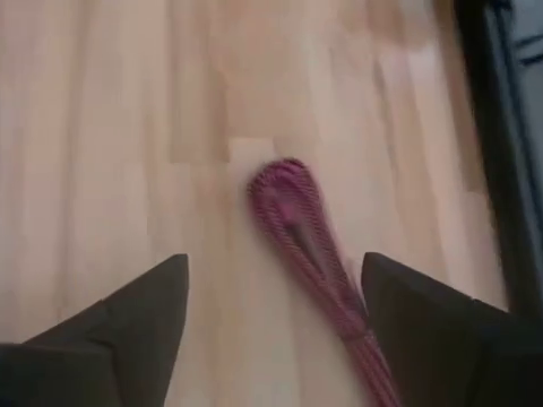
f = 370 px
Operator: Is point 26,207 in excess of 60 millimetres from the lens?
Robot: Yes
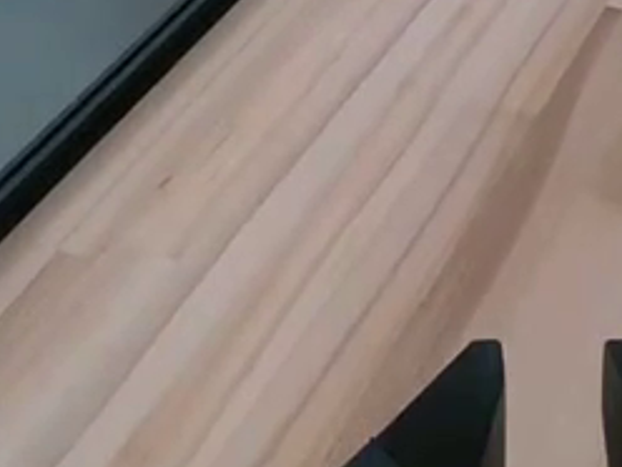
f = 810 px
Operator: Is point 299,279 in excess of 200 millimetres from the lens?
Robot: Yes
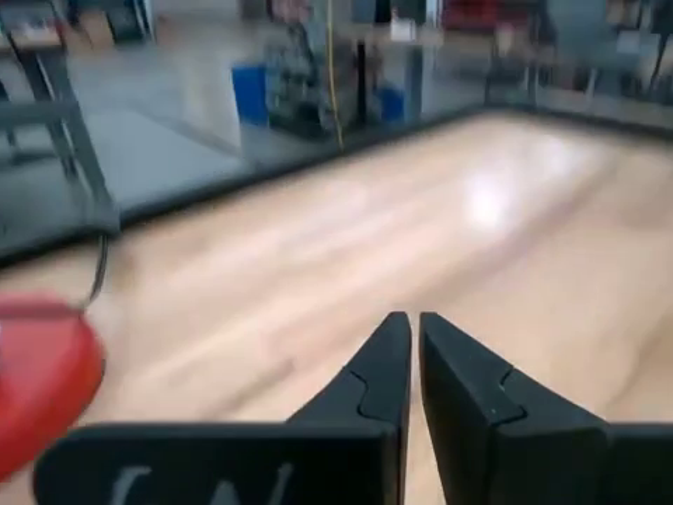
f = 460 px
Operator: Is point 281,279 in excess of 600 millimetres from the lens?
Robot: No
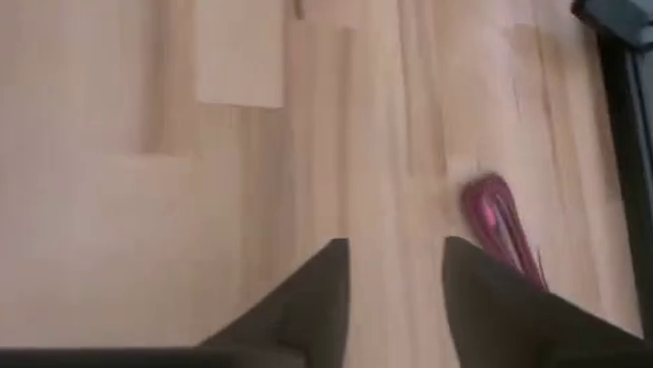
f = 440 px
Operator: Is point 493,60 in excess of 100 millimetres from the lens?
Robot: Yes
